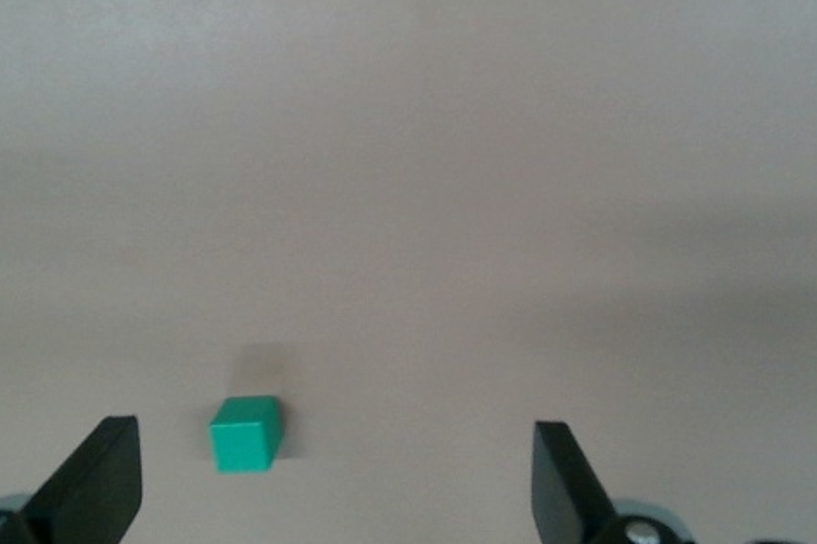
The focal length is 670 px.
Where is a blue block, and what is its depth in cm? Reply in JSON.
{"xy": [247, 425], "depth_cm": 57.8}
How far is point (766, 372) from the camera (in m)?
0.580
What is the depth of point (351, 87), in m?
0.564
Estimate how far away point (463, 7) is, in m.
0.545
